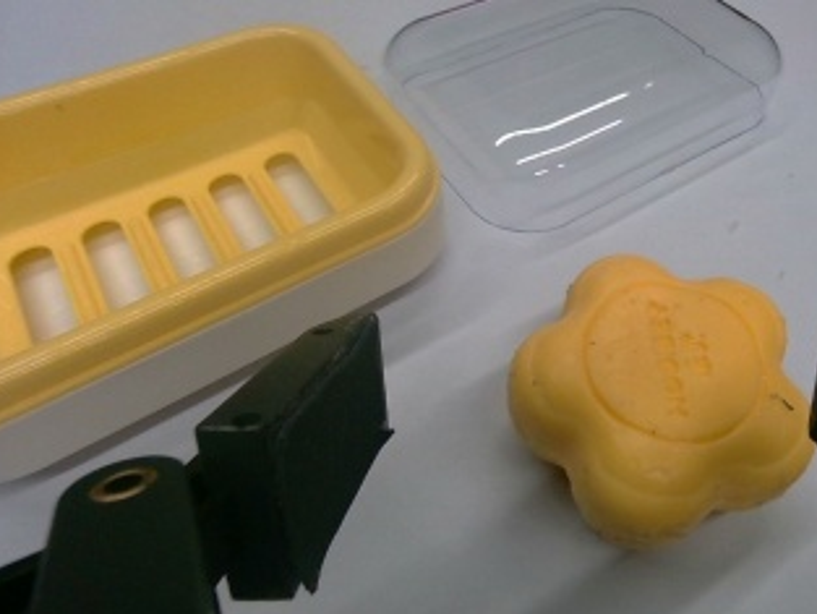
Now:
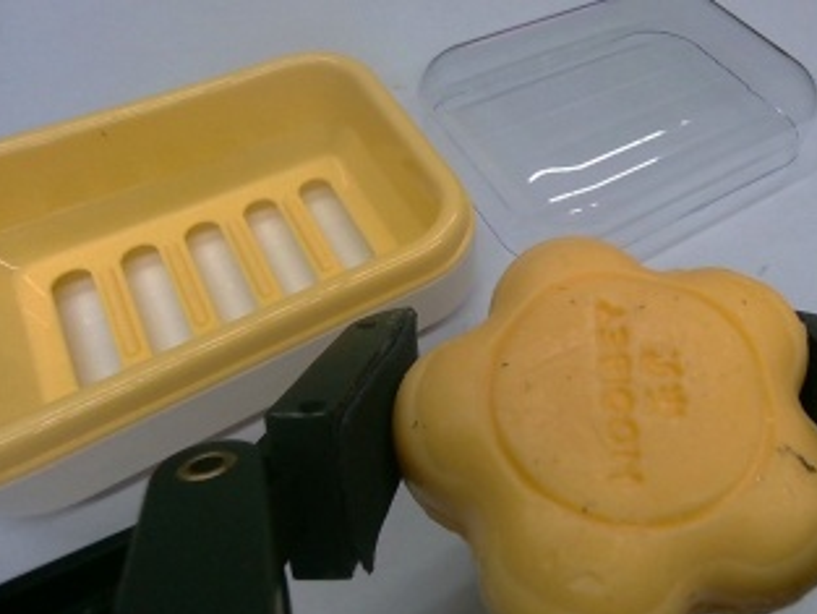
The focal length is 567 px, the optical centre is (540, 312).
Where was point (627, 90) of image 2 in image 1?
[594, 61]
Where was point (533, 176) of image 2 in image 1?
[500, 139]
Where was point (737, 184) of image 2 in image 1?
[705, 146]
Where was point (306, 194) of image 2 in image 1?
[273, 169]
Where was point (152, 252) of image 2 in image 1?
[115, 229]
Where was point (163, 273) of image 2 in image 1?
[126, 249]
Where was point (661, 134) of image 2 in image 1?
[627, 95]
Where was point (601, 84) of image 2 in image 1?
[568, 57]
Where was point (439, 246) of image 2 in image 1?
[402, 201]
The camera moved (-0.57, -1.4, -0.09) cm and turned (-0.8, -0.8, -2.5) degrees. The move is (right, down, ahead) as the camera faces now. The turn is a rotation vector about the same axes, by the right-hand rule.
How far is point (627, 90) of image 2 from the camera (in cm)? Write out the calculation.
In image 1: (594, 61)
Lens distortion: small
With the camera's turn undone = (594, 61) rotated by (0.8, 0.8, 2.5) degrees = (614, 54)
Shift in y = 54 - 90 = -36 px
Pixels from centre = 54 - 312 = -258 px
Depth = (focal length · move down - pixels from centre · move ahead) / shift = (567 · (-1.4) - (-258) · (-0.09)) / (-36) = (-793.8 - 23.22) / (-36) = -817.02 / (-36) = 22.7 cm
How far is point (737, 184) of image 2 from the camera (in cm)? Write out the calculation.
In image 1: (705, 146)
Lens distortion: small
With the camera's turn undone = (705, 146) rotated by (0.8, 0.8, 2.5) degrees = (722, 144)
Shift in y = 144 - 184 = -40 px
Pixels from centre = 144 - 312 = -168 px
Depth = (focal length · move down - pixels from centre · move ahead) / shift = (567 · (-1.4) - (-168) · (-0.09)) / (-40) = (-793.8 - 15.12) / (-40) = -808.92 / (-40) = 20.2 cm
